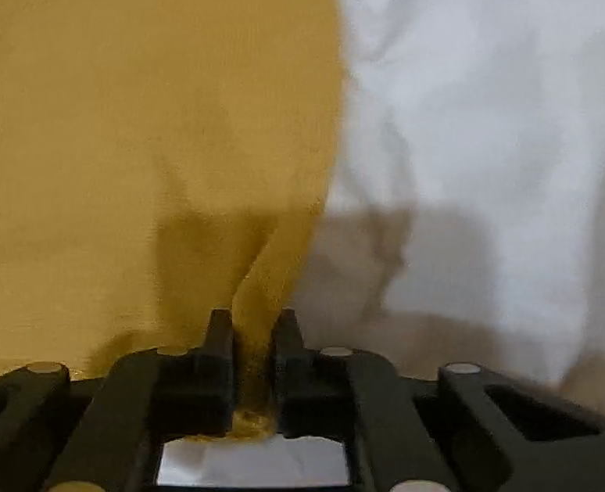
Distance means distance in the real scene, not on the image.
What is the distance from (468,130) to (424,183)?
0.70 inches

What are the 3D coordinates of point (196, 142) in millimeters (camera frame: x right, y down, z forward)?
(-32, -31, 174)

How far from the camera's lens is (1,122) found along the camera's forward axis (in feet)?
0.75

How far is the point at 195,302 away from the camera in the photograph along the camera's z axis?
160 millimetres

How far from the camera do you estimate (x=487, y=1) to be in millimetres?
147

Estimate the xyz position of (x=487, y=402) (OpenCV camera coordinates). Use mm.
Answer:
(27, 23, 80)

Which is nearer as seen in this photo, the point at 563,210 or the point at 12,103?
the point at 563,210

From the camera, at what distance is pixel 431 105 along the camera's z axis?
0.15 meters

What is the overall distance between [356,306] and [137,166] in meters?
0.09

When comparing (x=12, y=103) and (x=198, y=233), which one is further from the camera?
(x=12, y=103)

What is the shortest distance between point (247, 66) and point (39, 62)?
114 mm

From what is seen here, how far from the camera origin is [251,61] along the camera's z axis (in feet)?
0.57

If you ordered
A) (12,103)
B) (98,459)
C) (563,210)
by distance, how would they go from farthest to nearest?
(12,103) → (563,210) → (98,459)

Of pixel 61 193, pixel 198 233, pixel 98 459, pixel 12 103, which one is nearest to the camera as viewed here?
pixel 98 459

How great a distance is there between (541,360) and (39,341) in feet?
0.50

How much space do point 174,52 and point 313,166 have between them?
71mm

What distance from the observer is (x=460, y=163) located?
0.463 ft

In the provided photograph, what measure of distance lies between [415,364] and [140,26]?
155 millimetres

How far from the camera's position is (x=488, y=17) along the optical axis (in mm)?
146

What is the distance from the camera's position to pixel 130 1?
0.21 m

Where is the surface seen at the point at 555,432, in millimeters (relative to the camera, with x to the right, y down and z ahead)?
(37, 27, 76)

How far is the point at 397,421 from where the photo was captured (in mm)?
77

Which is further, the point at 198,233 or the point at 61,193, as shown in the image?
the point at 61,193
